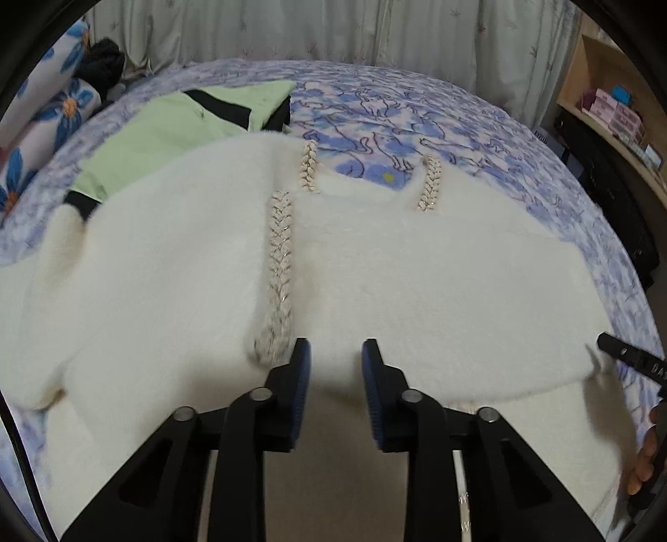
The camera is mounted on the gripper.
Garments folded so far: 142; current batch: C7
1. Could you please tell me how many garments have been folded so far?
So far, 142 garments have been folded.
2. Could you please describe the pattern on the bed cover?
The bed cover has a floral pattern in blue and purple tones.
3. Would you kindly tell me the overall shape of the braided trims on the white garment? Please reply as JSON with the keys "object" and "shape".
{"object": "braided trims", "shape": "long narrow strips"}
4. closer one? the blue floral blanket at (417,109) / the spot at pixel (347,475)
That would be the spot at pixel (347,475).
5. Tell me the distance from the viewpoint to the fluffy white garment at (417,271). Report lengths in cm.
The depth is 16.6 centimetres.
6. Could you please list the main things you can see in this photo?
I can see a fluffy white garment, a light green and black cloth item, a floral bed cover, pillows, curtains, a wooden shelf and black gripper jaws.
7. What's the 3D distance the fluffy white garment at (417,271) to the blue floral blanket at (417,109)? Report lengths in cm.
It comes to 46.4 centimetres.
